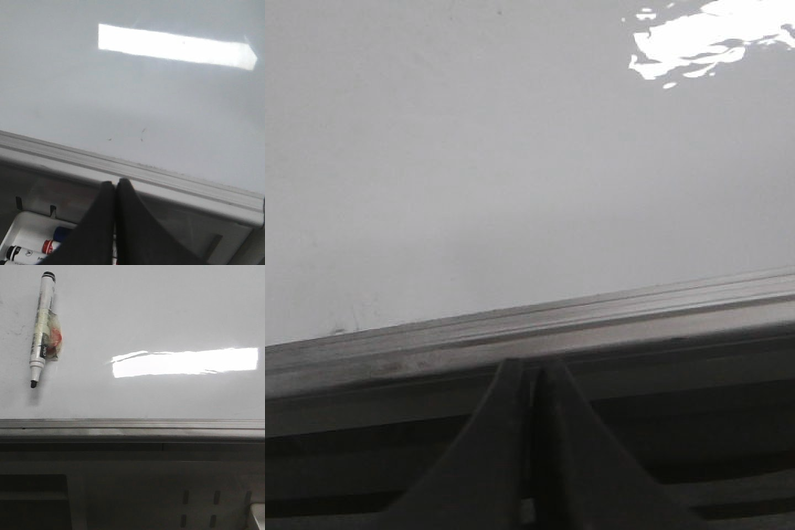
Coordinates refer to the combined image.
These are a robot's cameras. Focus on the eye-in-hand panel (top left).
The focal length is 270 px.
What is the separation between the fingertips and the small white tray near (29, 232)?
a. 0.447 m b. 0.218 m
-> b
